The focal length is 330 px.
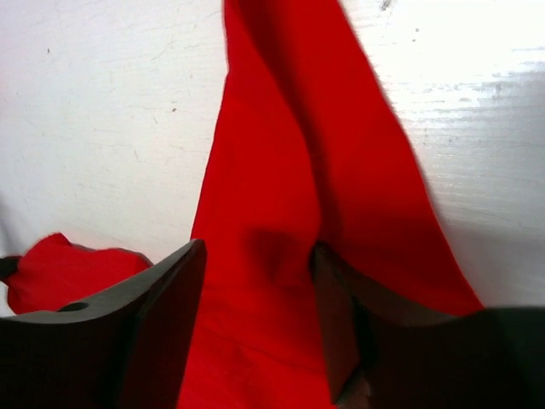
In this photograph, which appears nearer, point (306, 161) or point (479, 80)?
point (479, 80)

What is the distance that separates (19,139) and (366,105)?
1.211 feet

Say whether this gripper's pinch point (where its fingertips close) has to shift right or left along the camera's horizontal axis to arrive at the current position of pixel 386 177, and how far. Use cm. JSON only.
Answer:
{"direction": "right", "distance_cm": 4.8}

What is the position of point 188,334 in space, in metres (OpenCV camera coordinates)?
(-0.031, 0.046, 0.122)

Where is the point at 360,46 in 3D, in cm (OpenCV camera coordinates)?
(3.2, -6.0, 12.1)

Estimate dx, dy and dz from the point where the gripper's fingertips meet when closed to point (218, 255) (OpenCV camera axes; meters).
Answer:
(-0.024, 0.009, 0.038)

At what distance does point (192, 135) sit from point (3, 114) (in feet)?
0.967

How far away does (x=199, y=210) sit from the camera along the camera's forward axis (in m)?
0.191

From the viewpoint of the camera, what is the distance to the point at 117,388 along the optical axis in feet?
0.228

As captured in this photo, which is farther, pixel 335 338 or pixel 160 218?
pixel 160 218

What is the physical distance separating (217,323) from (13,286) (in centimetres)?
36.4

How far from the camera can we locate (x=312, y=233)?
14.7 cm

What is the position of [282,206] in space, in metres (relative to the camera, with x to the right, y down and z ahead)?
(0.004, -0.001, 0.153)

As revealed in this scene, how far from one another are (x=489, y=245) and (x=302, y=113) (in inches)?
3.32

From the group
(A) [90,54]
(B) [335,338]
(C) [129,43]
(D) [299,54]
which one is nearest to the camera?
(B) [335,338]

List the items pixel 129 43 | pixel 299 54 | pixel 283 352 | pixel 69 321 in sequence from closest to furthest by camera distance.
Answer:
pixel 69 321
pixel 299 54
pixel 283 352
pixel 129 43

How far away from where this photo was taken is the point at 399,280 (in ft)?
0.433

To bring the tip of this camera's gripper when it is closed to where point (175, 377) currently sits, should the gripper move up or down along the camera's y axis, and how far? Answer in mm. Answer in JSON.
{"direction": "down", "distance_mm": 37}

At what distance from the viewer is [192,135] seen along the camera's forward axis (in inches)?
7.37

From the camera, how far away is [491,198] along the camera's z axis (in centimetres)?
11.0

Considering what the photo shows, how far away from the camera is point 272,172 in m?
0.153

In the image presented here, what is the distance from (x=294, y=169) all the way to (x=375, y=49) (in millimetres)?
56

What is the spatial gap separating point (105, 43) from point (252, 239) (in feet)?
0.535

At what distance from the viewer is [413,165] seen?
0.120 metres

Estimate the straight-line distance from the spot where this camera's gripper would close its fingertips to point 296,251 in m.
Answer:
0.019

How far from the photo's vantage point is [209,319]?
0.210 m
